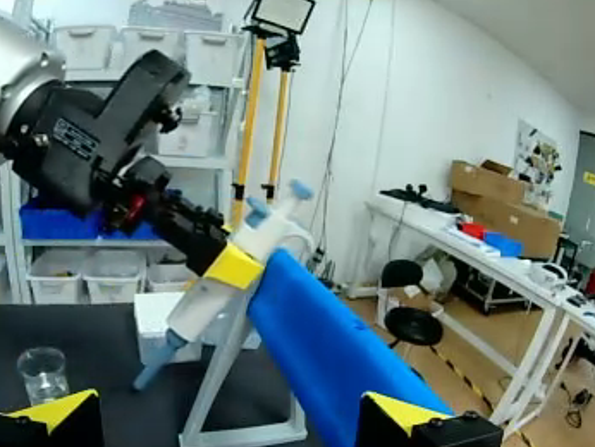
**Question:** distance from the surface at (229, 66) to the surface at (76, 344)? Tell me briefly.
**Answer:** I get 1.53 m.

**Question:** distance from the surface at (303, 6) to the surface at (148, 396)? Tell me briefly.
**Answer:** I get 1.70 m.

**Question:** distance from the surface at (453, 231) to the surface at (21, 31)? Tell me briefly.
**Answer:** I get 2.11 m.

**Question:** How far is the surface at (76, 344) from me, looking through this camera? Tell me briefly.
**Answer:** Roughly 0.50 m.

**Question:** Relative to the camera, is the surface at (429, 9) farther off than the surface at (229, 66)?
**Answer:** yes

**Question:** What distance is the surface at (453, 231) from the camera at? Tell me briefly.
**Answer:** Close to 1.97 m.

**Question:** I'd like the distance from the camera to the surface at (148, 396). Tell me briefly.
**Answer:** The depth is 0.44 m.

